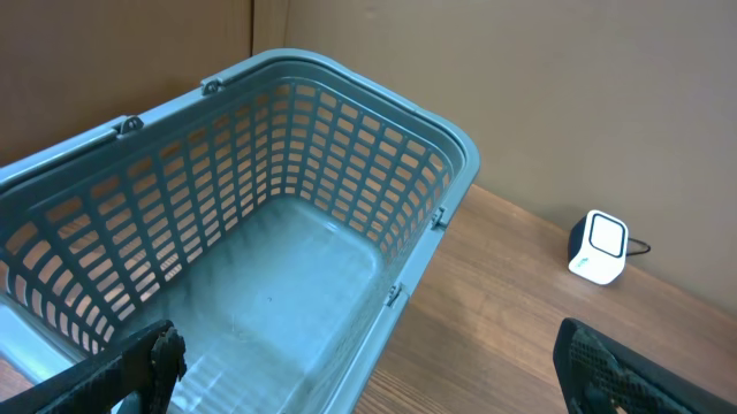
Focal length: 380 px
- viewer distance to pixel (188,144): 40 cm
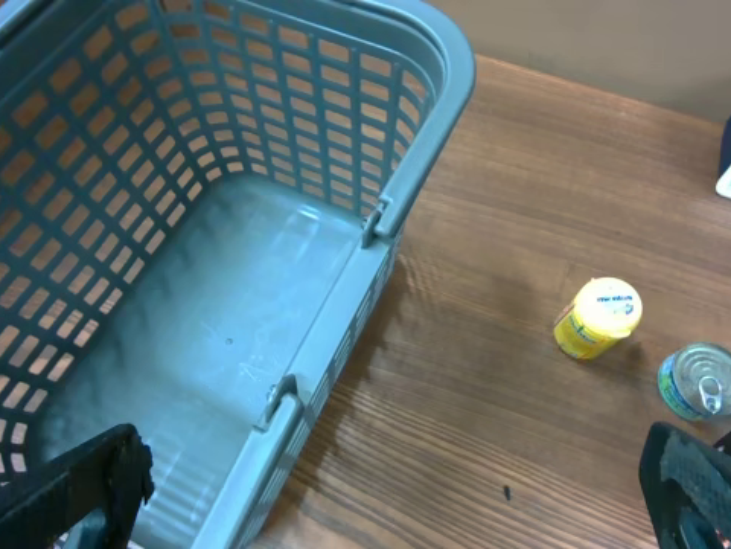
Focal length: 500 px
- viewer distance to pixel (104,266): 47 cm
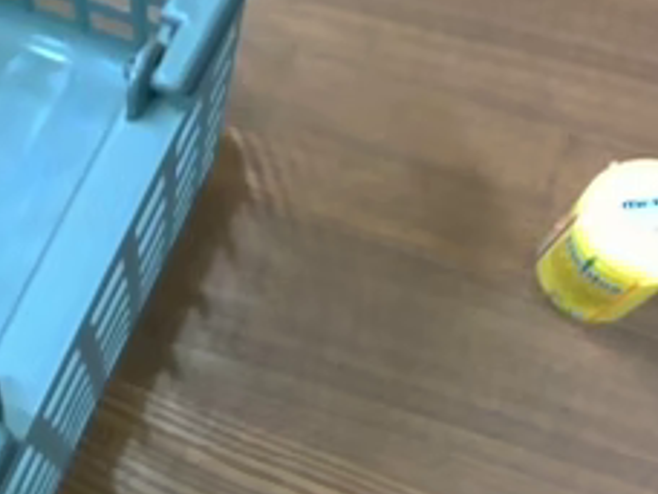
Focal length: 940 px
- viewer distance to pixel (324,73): 56 cm
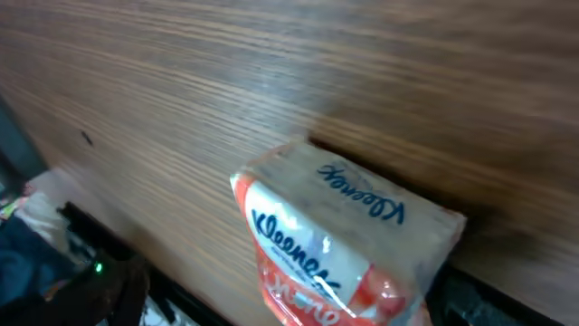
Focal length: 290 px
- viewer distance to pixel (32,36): 17 cm
